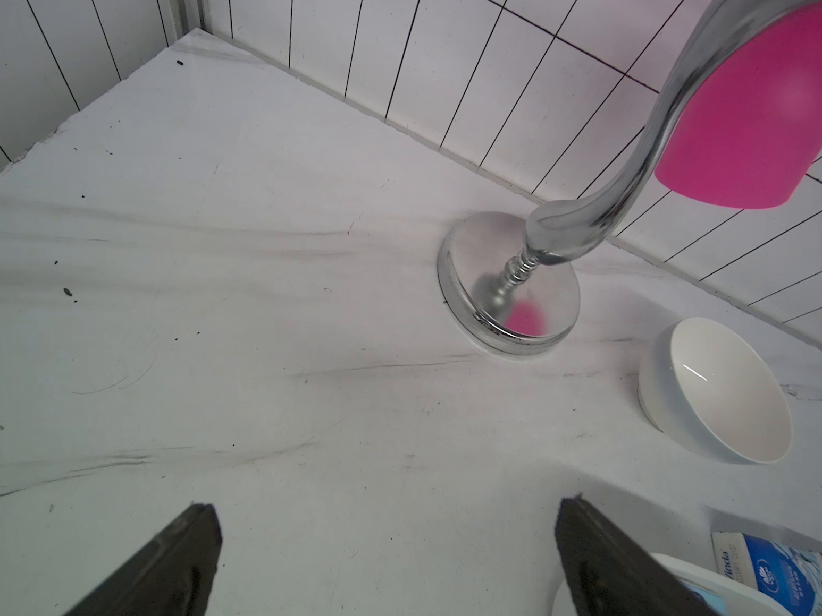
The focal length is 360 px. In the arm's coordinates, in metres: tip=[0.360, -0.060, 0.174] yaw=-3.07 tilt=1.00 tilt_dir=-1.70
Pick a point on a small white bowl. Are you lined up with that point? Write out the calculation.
Small white bowl: at (709, 392)
Going straight down, the gripper lands at: (299, 517)
Error right in the picture ≈ 0.385 m
Error up in the picture ≈ 0.101 m
Picture right, in the arm's axes = (cos(yaw), sin(yaw)) = (cos(-3.07), sin(-3.07)) = (-0.997, -0.072)
Picture up, in the arm's axes = (-sin(yaw), cos(yaw)) = (0.072, -0.997)
Move = error right × picture right + error up × picture up = 0.385 × (-0.997, -0.072) + 0.101 × (0.072, -0.997) = (-0.377, -0.128) m
New position = tip + move = (0.360, -0.060) + (-0.377, -0.128) = (-0.017, -0.188) m
Length of the move = √((-0.377)² + (-0.128)²) = 0.398 m
Lined up (within 0.02 m)? 0.398 ≥ 0.02, so no
